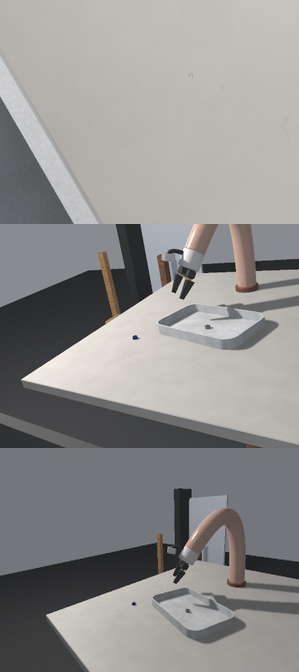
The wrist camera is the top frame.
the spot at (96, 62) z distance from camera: 20.9 cm
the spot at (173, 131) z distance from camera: 20.6 cm
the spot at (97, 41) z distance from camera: 21.0 cm
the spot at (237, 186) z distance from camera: 20.4 cm
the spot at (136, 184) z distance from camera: 20.3 cm
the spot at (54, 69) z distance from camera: 20.8 cm
